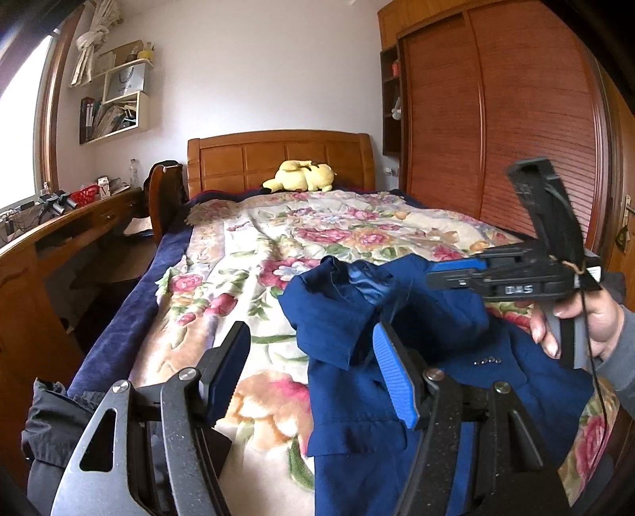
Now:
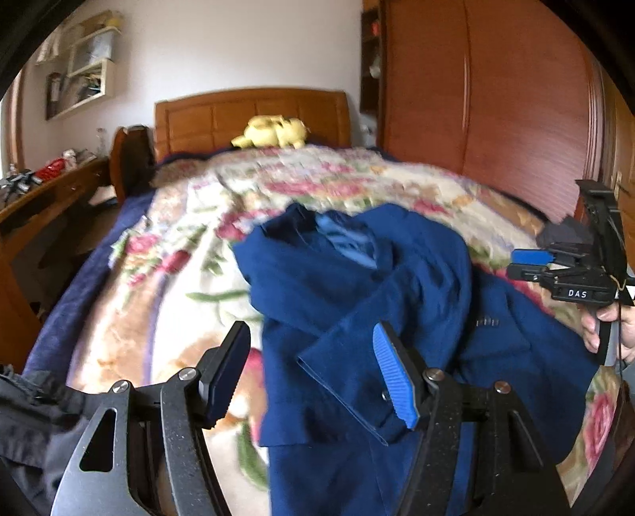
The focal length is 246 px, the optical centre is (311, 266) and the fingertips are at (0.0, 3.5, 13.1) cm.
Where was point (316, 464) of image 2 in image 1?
[351, 469]
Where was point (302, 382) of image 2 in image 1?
[341, 408]
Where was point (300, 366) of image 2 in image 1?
[339, 396]
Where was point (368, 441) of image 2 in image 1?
[390, 451]
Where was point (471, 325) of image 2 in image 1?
[478, 363]
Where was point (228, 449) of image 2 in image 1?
[280, 460]
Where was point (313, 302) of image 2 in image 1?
[349, 346]
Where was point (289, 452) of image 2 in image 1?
[331, 460]
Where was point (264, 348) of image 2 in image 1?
[310, 383]
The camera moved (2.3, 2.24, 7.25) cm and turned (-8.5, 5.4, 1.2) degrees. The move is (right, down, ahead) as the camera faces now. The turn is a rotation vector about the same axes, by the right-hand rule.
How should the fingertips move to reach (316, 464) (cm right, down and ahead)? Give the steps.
Match in image 1: (351, 469)
Lens distortion: too large to triangulate
Depth ~ 15.3 cm
Right of the camera ~ 0.4 cm
Down from the camera ~ 16.2 cm
Offset = (right, down, depth) - fingertips = (0.4, 16.2, 15.3) - (0.0, 3.5, 13.1) = (0.4, 12.7, 2.2) cm
Between the fingers? no
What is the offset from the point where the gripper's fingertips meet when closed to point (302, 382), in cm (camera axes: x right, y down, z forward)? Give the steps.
Match in image 1: (341, 408)
Lens distortion: too large to triangulate
Depth ~ 20.6 cm
Right of the camera ~ -0.8 cm
Down from the camera ~ 10.5 cm
Offset = (right, down, depth) - fingertips = (-0.8, 10.5, 20.6) - (0.0, 3.5, 13.1) = (-0.8, 7.0, 7.5) cm
Between the fingers? no
